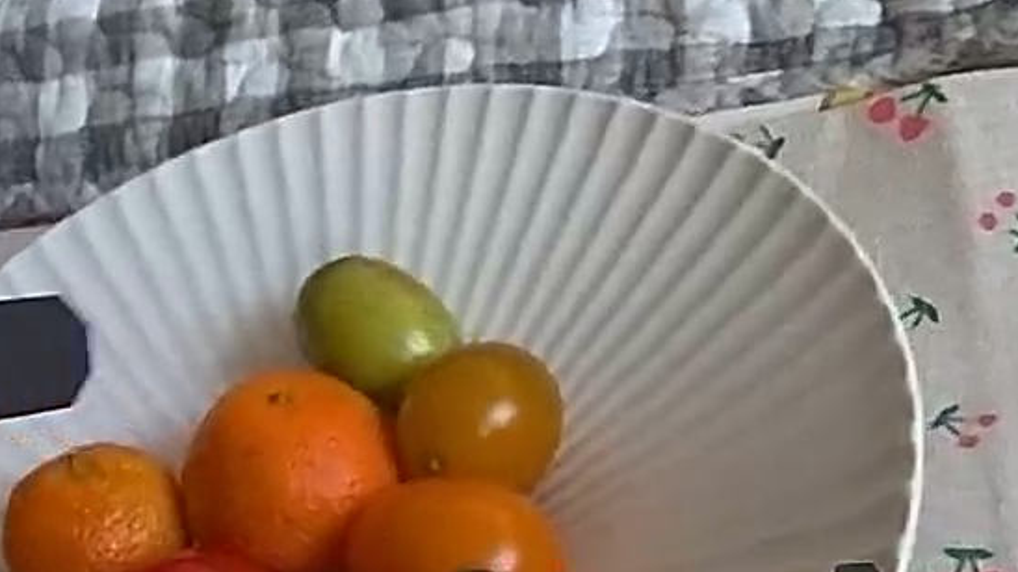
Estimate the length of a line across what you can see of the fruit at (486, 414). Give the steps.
Actual size ≈ 2.9 cm
Edge pixels: (398, 404), (562, 423)
Size in pixels = √((562 - 398)² + (423 - 404)²) = 165 px
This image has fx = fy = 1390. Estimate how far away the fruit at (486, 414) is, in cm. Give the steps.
Distance from the camera = focal length × actual size / size in pixels = 1390 × 2.9 / 165 = 24.4 cm
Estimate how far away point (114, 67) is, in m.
0.359
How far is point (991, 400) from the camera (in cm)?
25.6
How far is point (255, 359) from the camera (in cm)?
28.1
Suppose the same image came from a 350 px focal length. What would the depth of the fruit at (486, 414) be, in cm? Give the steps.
Distance from the camera = focal length × actual size / size in pixels = 350 × 2.9 / 165 = 6.2 cm
